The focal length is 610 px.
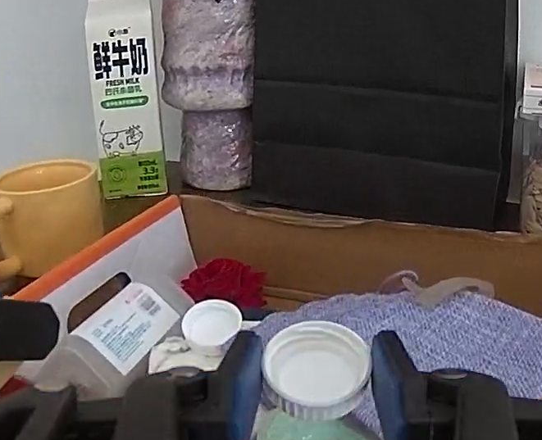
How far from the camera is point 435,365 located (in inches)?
9.31

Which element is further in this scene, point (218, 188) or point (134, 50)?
point (218, 188)

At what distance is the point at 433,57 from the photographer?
51.3cm

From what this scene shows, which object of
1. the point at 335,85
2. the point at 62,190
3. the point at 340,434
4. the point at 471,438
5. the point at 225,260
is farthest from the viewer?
the point at 335,85

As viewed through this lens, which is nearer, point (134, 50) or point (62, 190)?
point (62, 190)

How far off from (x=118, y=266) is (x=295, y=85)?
293 millimetres

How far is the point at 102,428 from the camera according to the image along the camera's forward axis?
0.089m

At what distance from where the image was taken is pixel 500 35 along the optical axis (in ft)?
1.553

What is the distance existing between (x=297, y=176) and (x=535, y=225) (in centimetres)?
24.1

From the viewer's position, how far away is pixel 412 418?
95mm

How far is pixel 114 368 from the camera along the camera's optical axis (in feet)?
0.906

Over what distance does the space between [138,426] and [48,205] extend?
1.363 ft

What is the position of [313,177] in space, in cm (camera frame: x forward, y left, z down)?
(61.1, -4.3, -4.3)

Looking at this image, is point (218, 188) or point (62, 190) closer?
point (62, 190)

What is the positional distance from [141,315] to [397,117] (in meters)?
0.335

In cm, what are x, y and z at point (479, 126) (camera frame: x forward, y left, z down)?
(51.1, -18.3, -8.2)

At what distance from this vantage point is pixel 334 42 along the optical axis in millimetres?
557

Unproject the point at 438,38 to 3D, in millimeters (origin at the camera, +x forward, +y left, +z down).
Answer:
(505, -146, -159)

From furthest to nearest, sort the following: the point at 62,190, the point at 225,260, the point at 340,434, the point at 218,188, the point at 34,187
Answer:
the point at 218,188, the point at 34,187, the point at 62,190, the point at 225,260, the point at 340,434

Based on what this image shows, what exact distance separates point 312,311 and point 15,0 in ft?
2.786

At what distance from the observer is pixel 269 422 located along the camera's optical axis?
217mm

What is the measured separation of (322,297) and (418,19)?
0.263 m

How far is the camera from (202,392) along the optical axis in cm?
10.3
